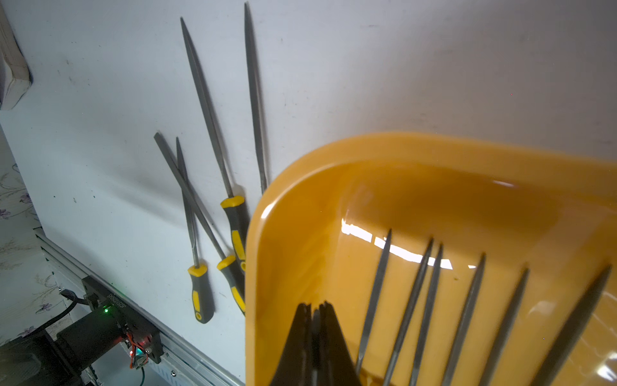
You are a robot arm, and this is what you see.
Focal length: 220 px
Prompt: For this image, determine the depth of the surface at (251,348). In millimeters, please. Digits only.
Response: 103

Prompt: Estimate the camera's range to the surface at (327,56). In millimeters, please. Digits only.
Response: 111

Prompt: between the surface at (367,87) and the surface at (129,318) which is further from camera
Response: surface at (129,318)

